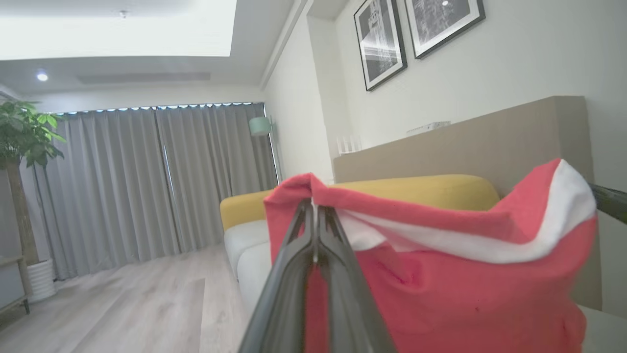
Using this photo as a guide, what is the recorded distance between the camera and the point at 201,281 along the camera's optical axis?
2.13m

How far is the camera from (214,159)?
360.1 cm

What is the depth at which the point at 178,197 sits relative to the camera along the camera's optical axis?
11.123 feet

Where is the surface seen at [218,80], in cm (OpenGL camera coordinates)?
(-142.2, 159.1, -354.3)

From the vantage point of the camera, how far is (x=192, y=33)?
242.6cm

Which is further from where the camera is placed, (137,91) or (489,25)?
(137,91)

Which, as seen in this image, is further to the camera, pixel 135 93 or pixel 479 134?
pixel 135 93

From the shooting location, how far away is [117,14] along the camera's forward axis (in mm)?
1994

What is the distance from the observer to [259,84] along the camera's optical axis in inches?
150.93

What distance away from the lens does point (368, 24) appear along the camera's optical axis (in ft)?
5.69

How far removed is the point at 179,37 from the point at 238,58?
0.76 m

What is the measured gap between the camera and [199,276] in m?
2.24

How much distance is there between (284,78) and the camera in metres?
2.85

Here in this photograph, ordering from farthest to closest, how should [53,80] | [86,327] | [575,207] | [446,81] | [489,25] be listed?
[53,80], [86,327], [446,81], [489,25], [575,207]

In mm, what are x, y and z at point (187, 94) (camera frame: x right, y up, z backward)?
(-1862, 1365, -3479)

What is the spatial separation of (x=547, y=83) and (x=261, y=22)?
2524 mm

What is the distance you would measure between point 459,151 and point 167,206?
357.0 centimetres

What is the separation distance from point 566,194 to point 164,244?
155.15 inches

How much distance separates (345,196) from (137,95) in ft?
13.67

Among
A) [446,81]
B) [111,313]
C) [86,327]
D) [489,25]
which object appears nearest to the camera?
[489,25]

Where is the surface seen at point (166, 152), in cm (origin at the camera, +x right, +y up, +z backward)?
(-208.4, 49.3, -335.3)

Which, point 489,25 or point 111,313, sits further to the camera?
point 111,313

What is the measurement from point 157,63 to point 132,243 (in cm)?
235.7
